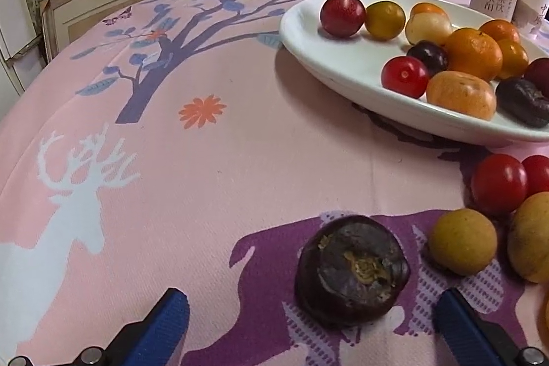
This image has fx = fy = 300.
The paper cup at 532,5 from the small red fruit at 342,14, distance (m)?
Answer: 0.324 metres
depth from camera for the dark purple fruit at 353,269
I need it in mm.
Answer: 100 millimetres
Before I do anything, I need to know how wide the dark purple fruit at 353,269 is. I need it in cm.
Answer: 3.7 centimetres
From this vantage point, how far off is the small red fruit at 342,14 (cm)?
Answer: 21.4 centimetres
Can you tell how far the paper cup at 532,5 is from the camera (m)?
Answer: 0.274 metres
